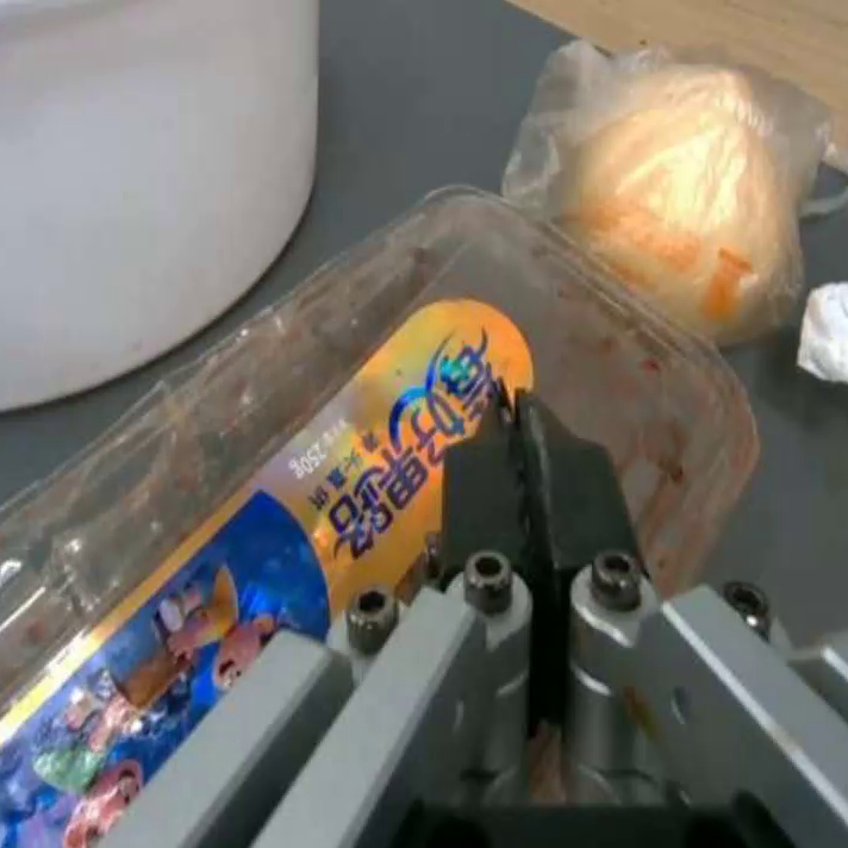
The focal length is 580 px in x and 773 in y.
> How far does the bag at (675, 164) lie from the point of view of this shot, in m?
The camera is 0.175 m from the bag at (675, 164).
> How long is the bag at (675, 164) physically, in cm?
I make the bag at (675, 164) about 9.6 cm.
